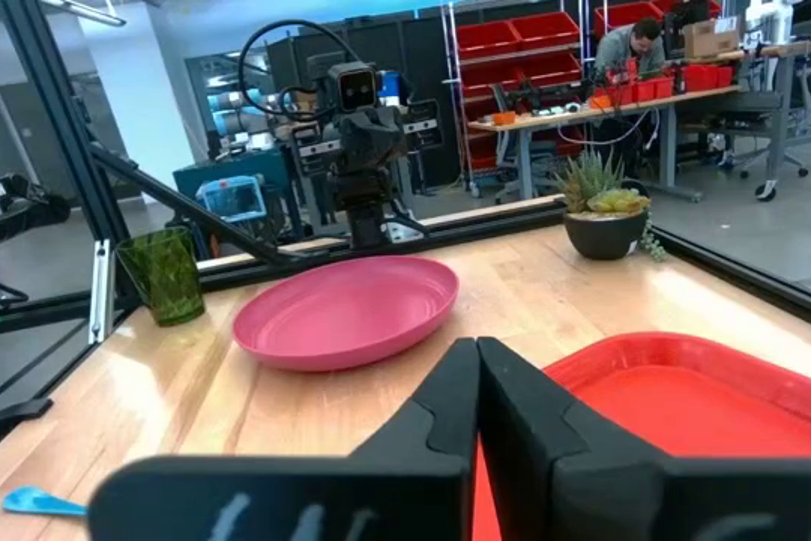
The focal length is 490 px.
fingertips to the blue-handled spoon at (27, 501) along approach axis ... 6.8 inches
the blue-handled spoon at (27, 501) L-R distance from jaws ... Left: 11.9 inches
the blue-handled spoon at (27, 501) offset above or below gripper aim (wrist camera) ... Down: 8.8 inches
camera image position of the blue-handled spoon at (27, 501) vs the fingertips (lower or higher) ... Lower
